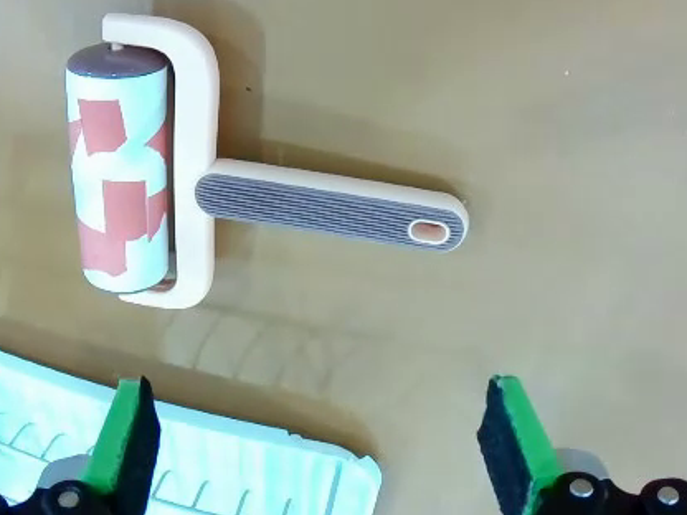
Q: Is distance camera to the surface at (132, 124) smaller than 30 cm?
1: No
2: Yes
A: 2
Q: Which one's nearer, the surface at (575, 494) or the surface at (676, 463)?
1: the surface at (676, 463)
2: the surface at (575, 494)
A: 2
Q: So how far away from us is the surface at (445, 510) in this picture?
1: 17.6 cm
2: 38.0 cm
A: 2
